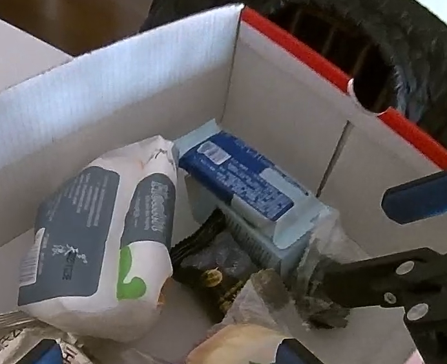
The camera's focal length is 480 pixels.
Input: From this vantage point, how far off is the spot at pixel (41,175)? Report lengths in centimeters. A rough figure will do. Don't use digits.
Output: Twenty-seven centimetres
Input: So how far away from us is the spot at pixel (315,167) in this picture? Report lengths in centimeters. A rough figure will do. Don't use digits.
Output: Thirty-one centimetres
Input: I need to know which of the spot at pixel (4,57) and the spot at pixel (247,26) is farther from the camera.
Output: The spot at pixel (4,57)
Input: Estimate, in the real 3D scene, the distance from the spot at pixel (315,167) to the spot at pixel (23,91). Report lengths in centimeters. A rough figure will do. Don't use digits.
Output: Nineteen centimetres
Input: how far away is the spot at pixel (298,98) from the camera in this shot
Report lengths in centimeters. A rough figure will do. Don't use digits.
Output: Thirty centimetres
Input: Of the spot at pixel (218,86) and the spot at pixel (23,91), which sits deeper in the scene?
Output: The spot at pixel (218,86)
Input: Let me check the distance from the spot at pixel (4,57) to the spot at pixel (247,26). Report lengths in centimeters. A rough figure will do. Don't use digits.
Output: Twenty-five centimetres
